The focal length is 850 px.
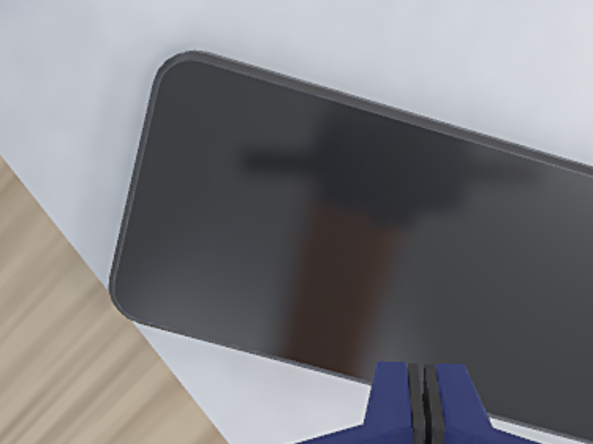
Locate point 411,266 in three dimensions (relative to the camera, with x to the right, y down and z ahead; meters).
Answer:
(0.030, 0.011, 0.215)

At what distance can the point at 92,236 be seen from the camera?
0.753 feet

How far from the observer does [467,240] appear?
0.21 meters

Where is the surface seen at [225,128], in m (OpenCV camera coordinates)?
(-0.017, -0.023, 0.210)

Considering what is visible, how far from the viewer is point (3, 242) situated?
9.15 inches

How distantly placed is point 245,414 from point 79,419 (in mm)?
47

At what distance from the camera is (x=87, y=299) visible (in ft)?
0.77

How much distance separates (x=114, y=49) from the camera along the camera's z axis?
216 mm

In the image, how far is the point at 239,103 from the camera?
208mm

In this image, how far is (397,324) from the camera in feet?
0.72

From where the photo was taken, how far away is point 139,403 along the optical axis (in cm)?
24.2
